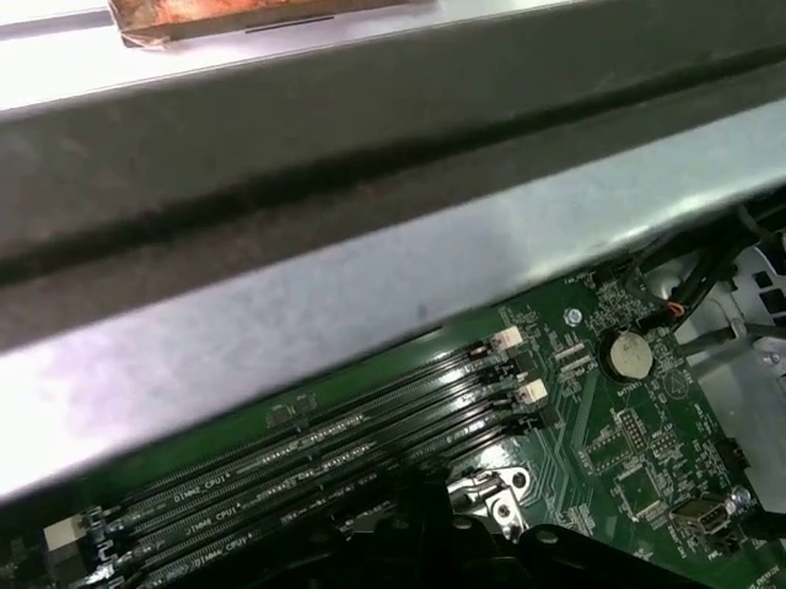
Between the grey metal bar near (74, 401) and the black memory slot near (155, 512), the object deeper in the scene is the black memory slot.
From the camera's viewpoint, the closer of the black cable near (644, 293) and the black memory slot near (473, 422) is the black memory slot.
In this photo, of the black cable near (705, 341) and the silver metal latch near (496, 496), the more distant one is the black cable.
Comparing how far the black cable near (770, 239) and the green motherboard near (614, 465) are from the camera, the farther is the black cable.
